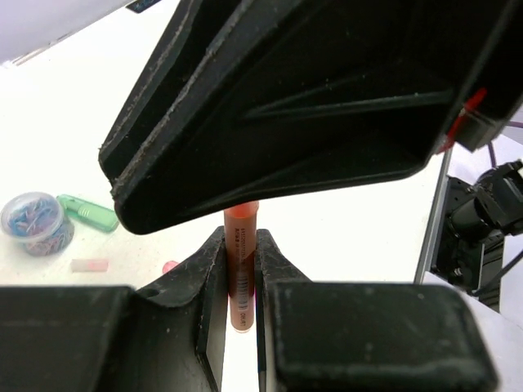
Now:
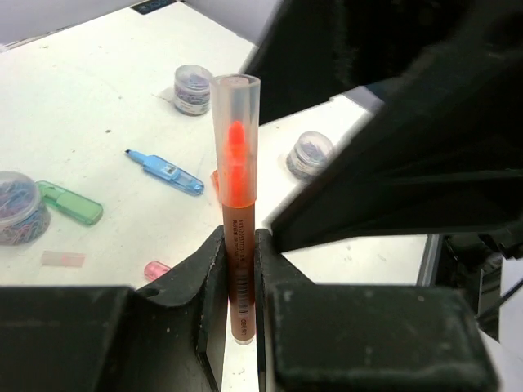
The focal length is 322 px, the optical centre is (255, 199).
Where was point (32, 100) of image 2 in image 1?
[43, 115]
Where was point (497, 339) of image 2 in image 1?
[498, 310]
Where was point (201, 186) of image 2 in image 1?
hidden
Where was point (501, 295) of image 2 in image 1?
[502, 267]
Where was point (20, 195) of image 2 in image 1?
[45, 212]
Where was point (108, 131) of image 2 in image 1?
hidden
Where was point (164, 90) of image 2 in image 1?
hidden
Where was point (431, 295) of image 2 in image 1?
on the gripper
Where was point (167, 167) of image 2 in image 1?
hidden
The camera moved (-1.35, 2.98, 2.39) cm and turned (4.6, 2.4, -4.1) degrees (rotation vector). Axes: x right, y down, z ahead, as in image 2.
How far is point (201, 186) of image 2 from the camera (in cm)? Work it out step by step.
In image 1: hidden, so can't triangulate
Estimated depth ~ 43.2 cm
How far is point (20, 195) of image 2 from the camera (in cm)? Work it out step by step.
In image 1: (45, 212)
Lens distortion: small
Without the rotation = (45, 212) rotated by (-4.6, -2.4, 4.1) degrees = (23, 223)
Shift in y = 223 - 195 = 28 px
Pixels from centre = 223 - 199 = 24 px
Depth = (focal length * move down - pixels from centre * move ahead) / shift = (322 * 2.98 - 24 * 2.39) / 28 = (959.56 - 57.36) / 28 = 902.2 / 28 = 32.2 cm
